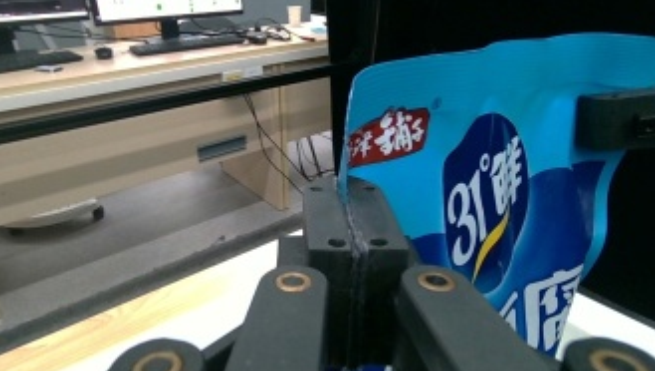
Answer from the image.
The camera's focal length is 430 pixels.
Depth-wise, the spot at pixel (648, 120) or the spot at pixel (208, 174): which comes first? Return JSON.

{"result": "spot at pixel (648, 120)"}

Quick sanity check: the spot at pixel (486, 4) more than 3 m out from the camera? Return JSON.

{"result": false}

Tell me the distance from the viewpoint to the spot at pixel (385, 28). Give it in meters. Return JSON.

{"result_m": 1.48}

In three-dimensional space, how far apart are the spot at pixel (429, 338) and the spot at pixel (648, 120)? Give it in meters. Return JSON.

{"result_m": 0.18}

Depth reading at the spot at pixel (112, 206)? Give it in meters. Return JSON.

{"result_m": 1.98}

Compute the depth of the spot at pixel (56, 366) in camera coordinates. Give it in meters. Return JSON.

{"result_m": 0.48}

what is distance of the spot at pixel (429, 338) to the camera
Give it in meters. Return JSON.

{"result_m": 0.06}

